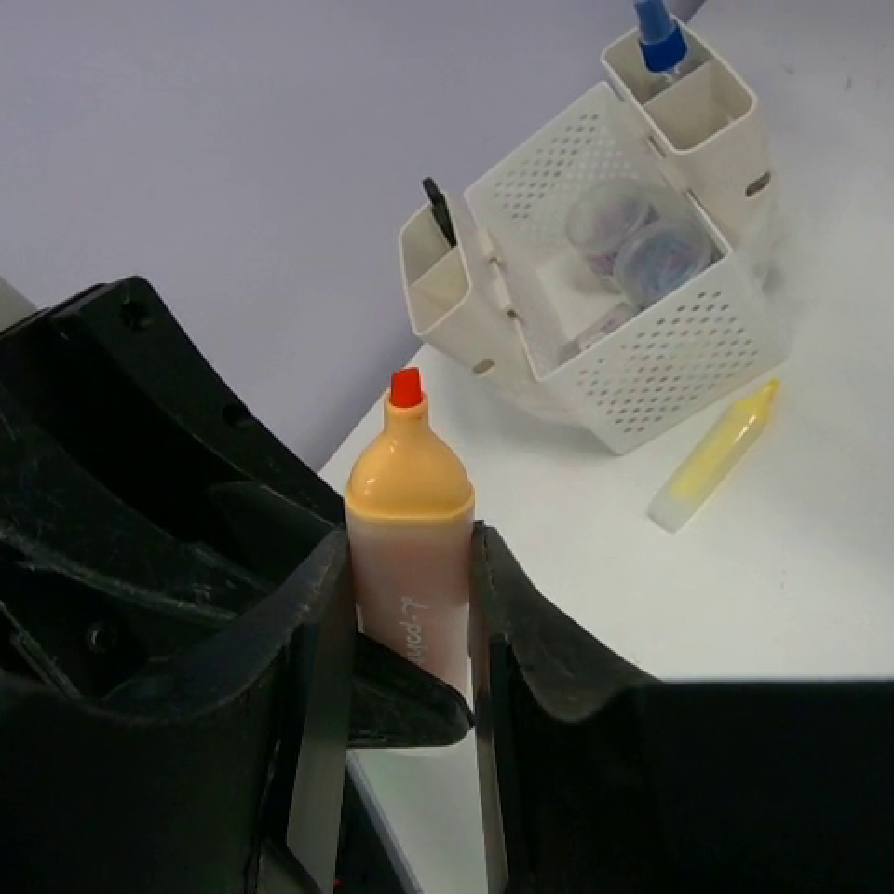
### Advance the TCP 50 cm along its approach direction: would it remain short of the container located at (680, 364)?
no

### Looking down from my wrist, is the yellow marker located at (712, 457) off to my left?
no

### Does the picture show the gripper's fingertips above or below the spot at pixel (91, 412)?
In the picture, the gripper's fingertips are below the spot at pixel (91, 412).

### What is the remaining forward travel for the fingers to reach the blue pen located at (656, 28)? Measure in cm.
33.1 cm forward.

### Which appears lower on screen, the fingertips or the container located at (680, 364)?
The fingertips are lower in the picture.

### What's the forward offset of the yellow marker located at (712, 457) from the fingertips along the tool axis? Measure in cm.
18.5 cm or so.

